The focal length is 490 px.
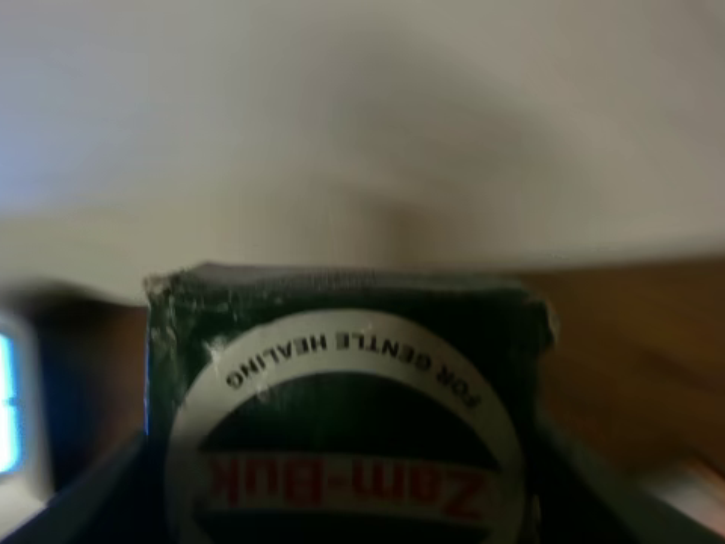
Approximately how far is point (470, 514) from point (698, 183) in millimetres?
338

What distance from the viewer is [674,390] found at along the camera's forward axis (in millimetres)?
328

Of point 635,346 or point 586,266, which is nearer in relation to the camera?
point 635,346

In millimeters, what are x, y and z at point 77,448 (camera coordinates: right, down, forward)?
(-181, 112, 296)

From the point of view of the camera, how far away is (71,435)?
11.58 inches

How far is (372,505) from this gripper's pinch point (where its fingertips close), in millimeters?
31

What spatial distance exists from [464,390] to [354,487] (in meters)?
0.020

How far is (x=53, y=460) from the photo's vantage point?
0.257 meters

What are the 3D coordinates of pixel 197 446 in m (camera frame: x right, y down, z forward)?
(-0.023, 0.024, 0.065)

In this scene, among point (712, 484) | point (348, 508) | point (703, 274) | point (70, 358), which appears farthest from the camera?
point (703, 274)

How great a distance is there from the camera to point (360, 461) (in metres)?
0.065

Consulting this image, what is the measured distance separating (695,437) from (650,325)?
7.3 centimetres

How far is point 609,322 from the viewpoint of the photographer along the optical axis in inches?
13.70

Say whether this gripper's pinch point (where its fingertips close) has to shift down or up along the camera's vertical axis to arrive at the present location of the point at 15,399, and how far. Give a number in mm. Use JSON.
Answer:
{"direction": "down", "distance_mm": 32}

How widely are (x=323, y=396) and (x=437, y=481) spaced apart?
0.019 m

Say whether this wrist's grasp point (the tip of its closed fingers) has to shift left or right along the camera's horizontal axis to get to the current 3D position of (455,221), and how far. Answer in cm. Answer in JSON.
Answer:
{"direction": "right", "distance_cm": 6.6}

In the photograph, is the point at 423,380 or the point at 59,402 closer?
the point at 423,380

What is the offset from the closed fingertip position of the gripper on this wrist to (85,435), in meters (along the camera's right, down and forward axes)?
(-0.174, 0.073, 0.211)

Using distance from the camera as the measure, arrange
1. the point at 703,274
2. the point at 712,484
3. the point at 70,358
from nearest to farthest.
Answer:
the point at 712,484 < the point at 70,358 < the point at 703,274

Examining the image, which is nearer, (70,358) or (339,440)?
(339,440)

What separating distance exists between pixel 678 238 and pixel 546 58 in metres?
0.187

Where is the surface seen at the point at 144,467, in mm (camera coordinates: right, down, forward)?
(-32, 29, 70)

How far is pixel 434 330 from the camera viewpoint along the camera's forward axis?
0.225 feet

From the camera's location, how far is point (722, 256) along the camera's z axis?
1.228ft

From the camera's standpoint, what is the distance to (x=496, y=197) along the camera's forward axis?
30.8cm

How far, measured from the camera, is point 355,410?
0.216 feet

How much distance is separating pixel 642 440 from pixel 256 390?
0.320 m
